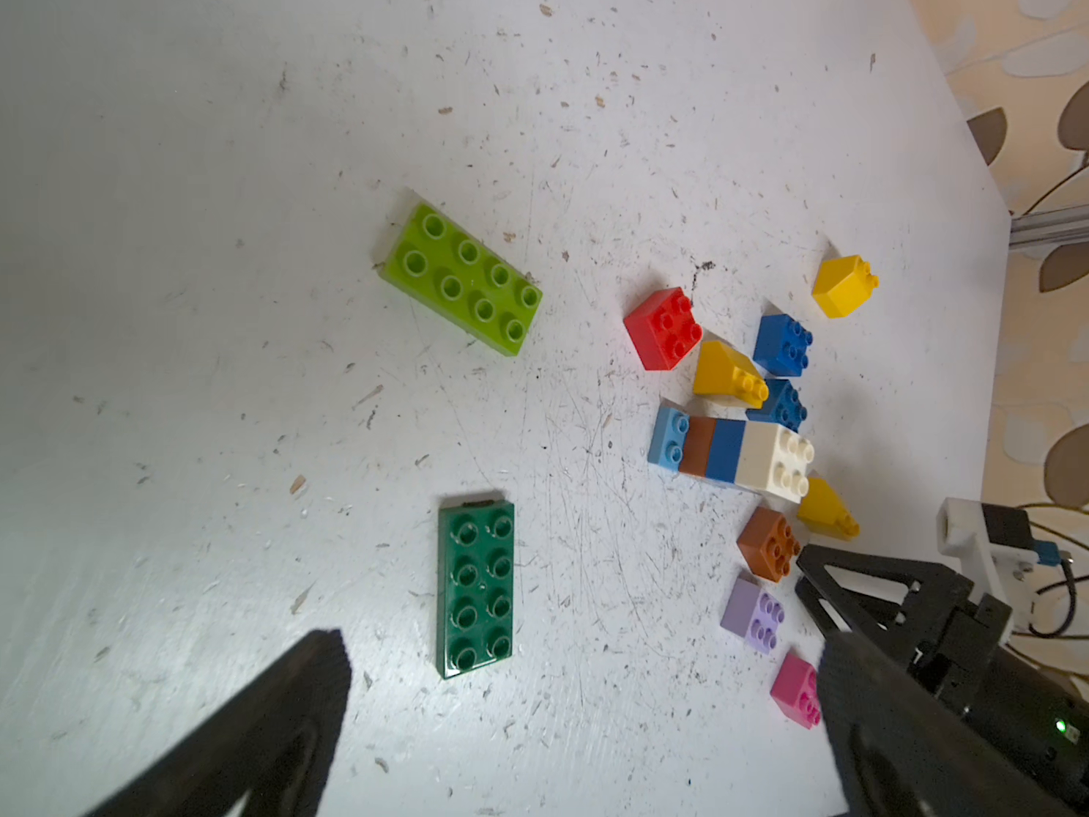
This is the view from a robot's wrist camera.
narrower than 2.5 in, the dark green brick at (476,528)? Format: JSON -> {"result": true}
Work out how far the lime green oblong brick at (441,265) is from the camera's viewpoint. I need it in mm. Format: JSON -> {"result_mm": 196}
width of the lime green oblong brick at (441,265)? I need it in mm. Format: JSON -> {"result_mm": 33}
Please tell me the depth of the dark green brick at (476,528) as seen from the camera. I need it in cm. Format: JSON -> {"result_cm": 20.2}
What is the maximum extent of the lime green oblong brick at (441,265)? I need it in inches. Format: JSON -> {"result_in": 2.5}
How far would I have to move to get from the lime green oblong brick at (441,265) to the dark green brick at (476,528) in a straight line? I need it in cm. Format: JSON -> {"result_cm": 10.1}
